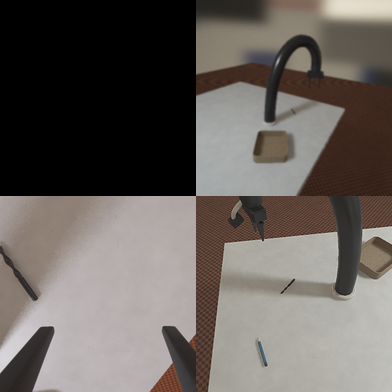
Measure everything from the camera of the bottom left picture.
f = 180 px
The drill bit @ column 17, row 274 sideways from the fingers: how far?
left by 13.2 cm
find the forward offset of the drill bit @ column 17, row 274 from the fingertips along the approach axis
17.1 cm
